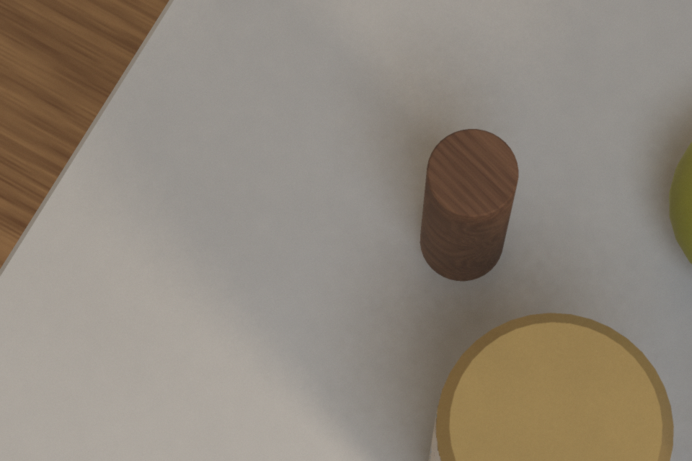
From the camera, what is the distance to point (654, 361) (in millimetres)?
906

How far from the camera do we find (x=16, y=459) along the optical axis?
0.897 meters

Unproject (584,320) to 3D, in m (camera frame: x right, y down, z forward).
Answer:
(0.075, 0.028, 0.800)

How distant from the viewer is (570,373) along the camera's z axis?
31.21 inches

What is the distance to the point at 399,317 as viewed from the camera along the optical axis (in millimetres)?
911

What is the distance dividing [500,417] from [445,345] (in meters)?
0.121

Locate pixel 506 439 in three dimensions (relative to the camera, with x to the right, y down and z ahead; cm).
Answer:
(5.0, 6.5, 78.7)

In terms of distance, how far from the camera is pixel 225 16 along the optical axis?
0.941 m

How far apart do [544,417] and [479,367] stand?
25 mm

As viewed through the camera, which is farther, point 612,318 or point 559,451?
point 612,318

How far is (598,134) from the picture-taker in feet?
3.046

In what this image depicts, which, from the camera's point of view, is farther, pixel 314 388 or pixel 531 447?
pixel 314 388

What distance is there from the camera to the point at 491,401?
31.12 inches

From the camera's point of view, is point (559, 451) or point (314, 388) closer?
point (559, 451)

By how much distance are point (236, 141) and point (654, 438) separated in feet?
0.715

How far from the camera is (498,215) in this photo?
0.839 meters

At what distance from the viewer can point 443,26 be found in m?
0.940

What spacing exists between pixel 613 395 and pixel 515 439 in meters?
0.034

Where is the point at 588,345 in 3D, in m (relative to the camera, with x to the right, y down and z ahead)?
(0.076, 0.036, 0.795)

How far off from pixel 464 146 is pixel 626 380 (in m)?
0.099

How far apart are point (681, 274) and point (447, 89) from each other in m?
0.109
